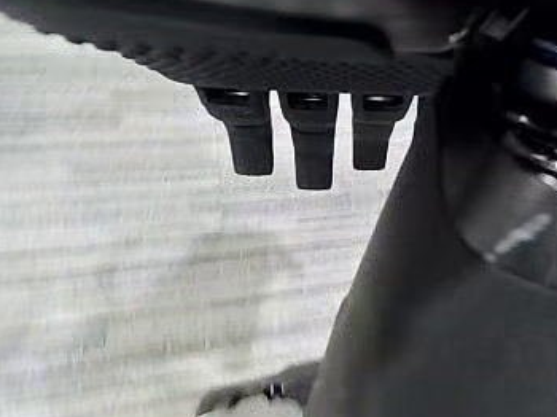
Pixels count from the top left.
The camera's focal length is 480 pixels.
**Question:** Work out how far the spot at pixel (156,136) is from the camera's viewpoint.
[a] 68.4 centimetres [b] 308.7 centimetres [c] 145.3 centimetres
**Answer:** [a]

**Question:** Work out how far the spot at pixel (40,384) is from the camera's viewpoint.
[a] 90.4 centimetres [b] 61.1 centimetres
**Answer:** [b]

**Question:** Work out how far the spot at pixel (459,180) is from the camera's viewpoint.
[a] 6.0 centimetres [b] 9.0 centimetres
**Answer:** [a]

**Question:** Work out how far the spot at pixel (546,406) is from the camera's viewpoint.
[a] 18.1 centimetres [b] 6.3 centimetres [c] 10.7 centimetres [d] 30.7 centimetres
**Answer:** [b]

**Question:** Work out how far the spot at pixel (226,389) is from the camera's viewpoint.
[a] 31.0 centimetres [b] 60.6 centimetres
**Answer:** [b]

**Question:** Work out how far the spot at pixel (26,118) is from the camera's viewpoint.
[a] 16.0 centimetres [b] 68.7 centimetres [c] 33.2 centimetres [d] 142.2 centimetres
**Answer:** [b]

